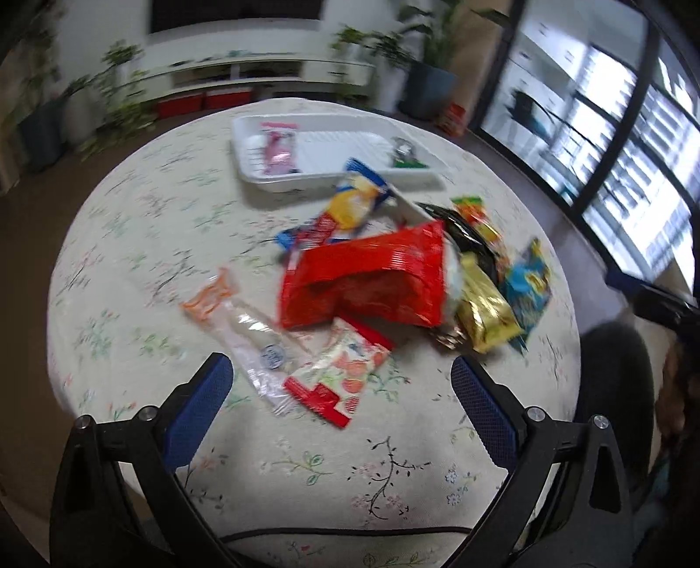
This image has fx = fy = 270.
**Question:** please estimate depth for the surface at (180, 417)
**Answer:** I'd say 0.06 metres.

**Question:** Distance of the surface at (432, 71) from camera < 3 metres? Reply YES or NO.
**Answer:** YES.

**Question:** From the camera, how far is the surface at (159, 301)?
**Answer:** It's about 0.18 metres away.

**Question:** Find which of the surface at (479, 320) and the surface at (494, 87) lies farther from the camera.
**Answer:** The surface at (494, 87) is deeper.

**Question:** If I'm looking through this camera, how far away is the surface at (549, 201)?
**Answer:** Depth: 1.70 metres.

**Question:** Give me the range from the camera to the surface at (347, 101).
**Answer:** About 1.71 metres from the camera.

